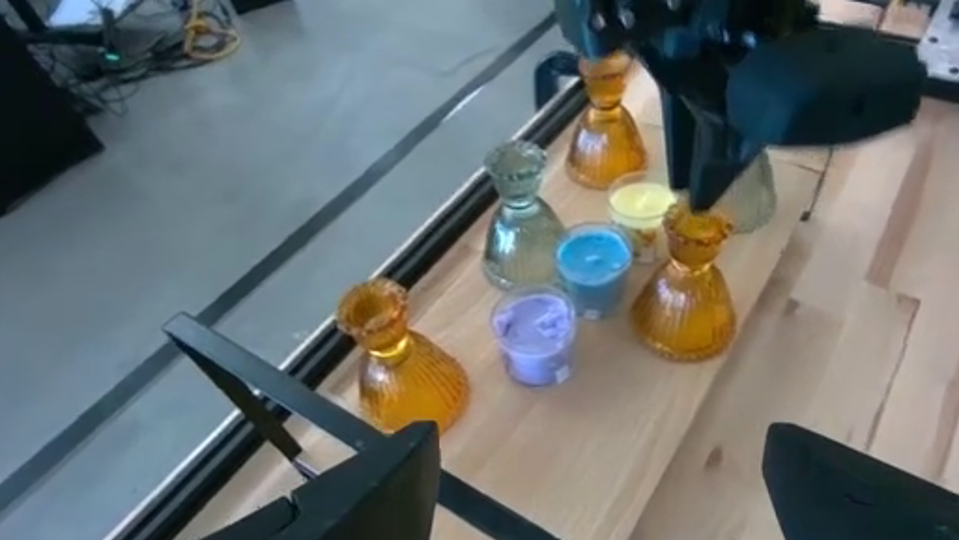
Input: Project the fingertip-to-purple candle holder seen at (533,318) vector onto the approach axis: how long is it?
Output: Still 10.2 inches.
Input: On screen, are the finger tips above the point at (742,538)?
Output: Yes.
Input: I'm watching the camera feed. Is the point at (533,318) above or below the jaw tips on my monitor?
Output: The point at (533,318) appears above the jaw tips in the shot.
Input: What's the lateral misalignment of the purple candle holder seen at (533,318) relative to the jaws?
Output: I'd say 0.8 inches to the left.
